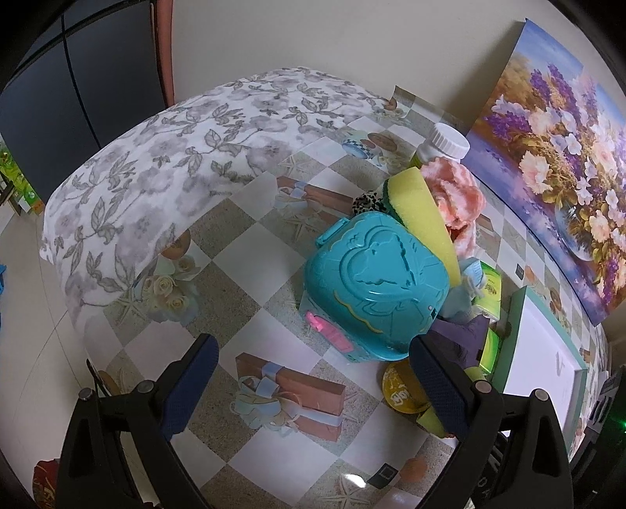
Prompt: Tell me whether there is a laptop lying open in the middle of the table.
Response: No, there isn't.

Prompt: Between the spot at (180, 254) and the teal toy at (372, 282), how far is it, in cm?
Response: 18.3 centimetres

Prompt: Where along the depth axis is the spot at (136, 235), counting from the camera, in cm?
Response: It's roughly 21.2 centimetres from the lens.

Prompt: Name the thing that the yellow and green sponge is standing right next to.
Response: The sponge is right next to the teal plastic case with a heart design on its lid.

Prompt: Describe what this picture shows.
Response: Two dark gripper fingers reach over a table with a checked and floral covering, which holds a teal plastic case, a sponge, a pink ruffled item, a white-capped bottle, a green-framed white board and other small things, with a colourful flower painting leaning against the wall.

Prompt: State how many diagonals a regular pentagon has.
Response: A regular pentagon has five diagonals.

